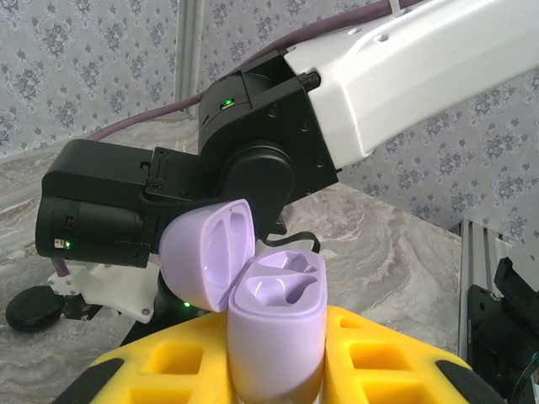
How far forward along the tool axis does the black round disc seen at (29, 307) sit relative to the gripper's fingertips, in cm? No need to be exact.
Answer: 17 centimeters
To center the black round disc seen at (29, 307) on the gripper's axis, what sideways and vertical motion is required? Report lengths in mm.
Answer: left: 243 millimeters, then down: 160 millimeters
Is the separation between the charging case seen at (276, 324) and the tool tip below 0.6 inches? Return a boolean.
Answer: false
